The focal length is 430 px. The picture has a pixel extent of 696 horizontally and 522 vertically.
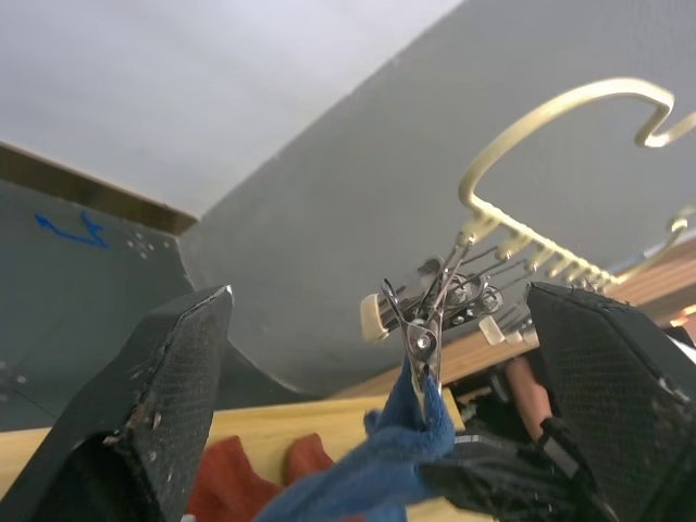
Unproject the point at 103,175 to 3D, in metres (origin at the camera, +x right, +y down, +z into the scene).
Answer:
(-0.560, -0.188, 1.005)

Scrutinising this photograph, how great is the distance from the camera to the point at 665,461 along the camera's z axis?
62 mm

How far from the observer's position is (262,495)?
0.985 feet

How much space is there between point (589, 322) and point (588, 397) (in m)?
0.01

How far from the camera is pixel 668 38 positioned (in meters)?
0.68

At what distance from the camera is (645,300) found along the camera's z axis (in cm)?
48.7

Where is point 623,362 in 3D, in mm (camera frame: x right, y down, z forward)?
(47, 18, 69)

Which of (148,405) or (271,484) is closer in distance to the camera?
(148,405)

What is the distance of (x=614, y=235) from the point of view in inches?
29.63

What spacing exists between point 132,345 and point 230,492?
263 mm

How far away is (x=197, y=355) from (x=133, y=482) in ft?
0.08

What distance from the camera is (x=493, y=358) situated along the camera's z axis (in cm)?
57.7

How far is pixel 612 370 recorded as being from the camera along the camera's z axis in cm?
7.2

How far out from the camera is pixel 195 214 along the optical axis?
122.6 centimetres

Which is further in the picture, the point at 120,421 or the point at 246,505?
the point at 246,505

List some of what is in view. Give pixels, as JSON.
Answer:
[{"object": "clipped blue sock", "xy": [384, 458]}]

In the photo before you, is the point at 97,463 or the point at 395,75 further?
the point at 395,75

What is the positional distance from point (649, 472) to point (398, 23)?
3.148ft
